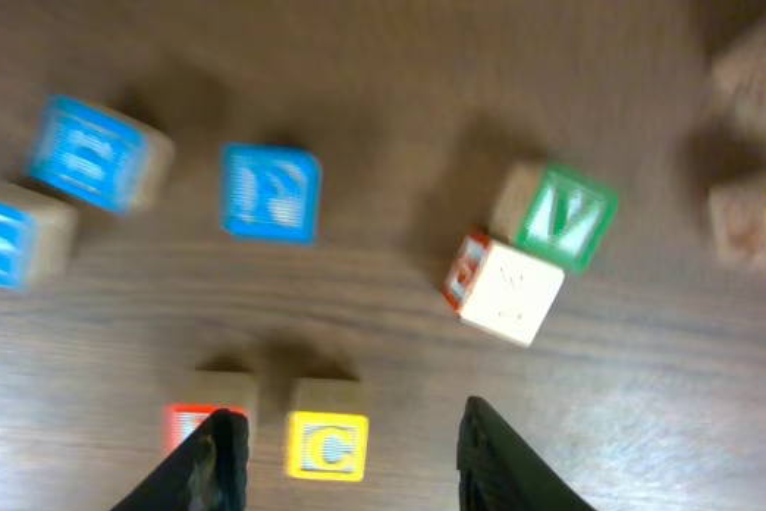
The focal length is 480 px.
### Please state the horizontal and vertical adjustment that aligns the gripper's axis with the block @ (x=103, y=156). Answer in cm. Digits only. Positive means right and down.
[-8.0, -3.4]

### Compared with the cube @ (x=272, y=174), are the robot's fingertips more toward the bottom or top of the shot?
bottom

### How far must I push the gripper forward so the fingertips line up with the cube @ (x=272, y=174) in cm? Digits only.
9.3

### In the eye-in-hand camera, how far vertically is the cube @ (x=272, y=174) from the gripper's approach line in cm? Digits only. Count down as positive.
-2.7

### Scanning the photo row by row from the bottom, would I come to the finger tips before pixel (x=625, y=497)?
no

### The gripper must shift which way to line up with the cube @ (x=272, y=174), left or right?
left

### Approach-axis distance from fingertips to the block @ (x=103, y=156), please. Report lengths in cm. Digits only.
9.4

